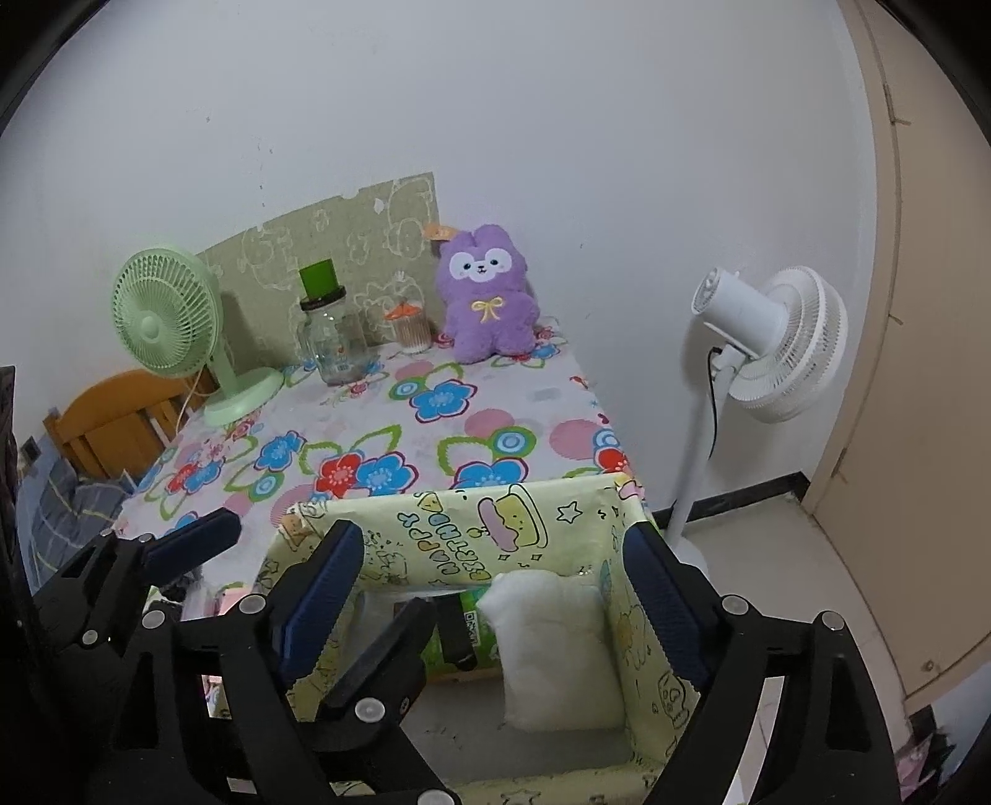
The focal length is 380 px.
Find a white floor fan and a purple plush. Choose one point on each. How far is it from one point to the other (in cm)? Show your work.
White floor fan: at (786, 330), depth: about 46.0 cm
Purple plush: at (493, 314), depth: about 50.7 cm
Difference across the image: about 46.3 cm
Depth difference = 50.7 - 46.0 = 4.7 cm
Total distance = sqrt(difference across the image^2 + depth difference^2) = sqrt(46.3^2 + 4.7^2) = 46.5 cm
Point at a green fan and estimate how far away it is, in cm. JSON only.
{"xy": [177, 311], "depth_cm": 37.4}
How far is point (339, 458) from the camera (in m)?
0.40
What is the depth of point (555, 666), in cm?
14.8
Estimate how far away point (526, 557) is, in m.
0.21
